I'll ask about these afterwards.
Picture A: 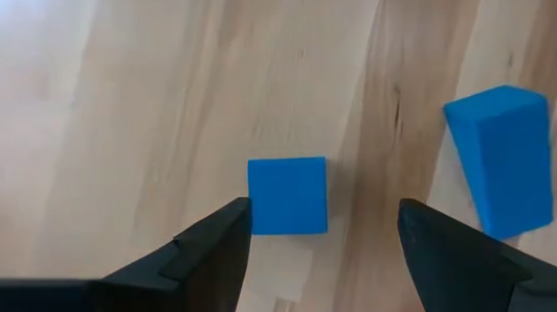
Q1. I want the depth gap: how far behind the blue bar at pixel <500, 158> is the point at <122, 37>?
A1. 35 millimeters

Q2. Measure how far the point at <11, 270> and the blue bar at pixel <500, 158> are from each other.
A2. 238 millimeters

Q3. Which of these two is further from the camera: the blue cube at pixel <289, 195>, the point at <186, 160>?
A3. the point at <186, 160>

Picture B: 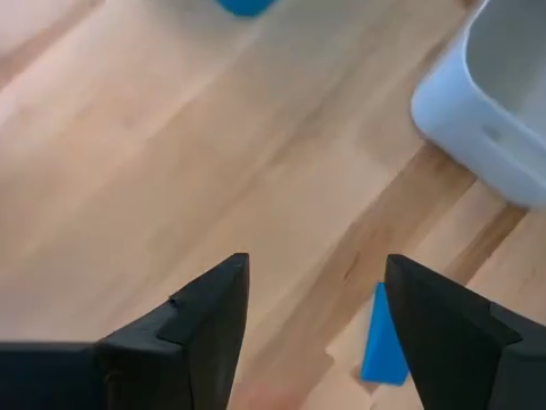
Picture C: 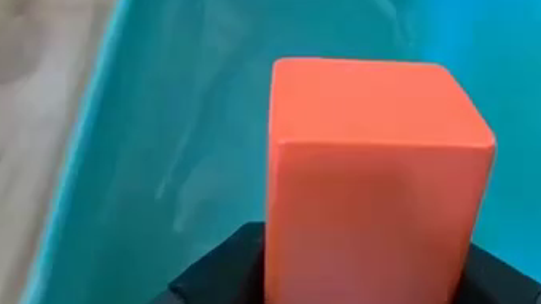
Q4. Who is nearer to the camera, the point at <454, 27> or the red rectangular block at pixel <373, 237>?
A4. the red rectangular block at pixel <373, 237>

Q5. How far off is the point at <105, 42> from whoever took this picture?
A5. 177 millimeters

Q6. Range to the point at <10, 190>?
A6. 157 millimeters

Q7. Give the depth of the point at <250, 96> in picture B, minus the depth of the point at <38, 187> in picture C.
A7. 89 millimeters

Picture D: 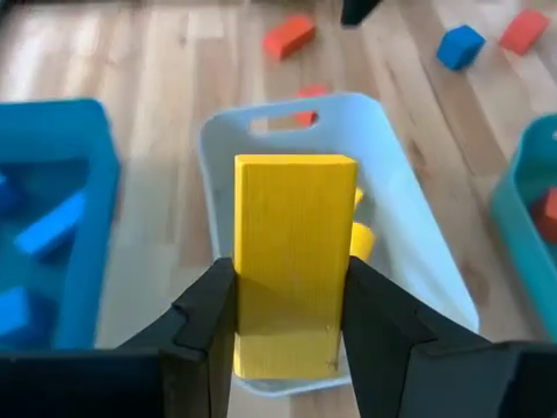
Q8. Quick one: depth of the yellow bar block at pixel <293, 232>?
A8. 90 millimeters

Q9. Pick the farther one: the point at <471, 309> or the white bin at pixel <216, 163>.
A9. the white bin at pixel <216, 163>

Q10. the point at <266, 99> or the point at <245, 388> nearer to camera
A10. the point at <245, 388>

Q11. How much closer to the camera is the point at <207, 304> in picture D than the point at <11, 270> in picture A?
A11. 104 millimeters

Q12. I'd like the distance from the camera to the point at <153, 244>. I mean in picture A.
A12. 168 millimeters

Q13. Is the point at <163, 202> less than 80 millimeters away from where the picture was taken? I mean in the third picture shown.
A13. no

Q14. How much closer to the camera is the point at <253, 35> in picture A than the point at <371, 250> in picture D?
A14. 147 millimeters

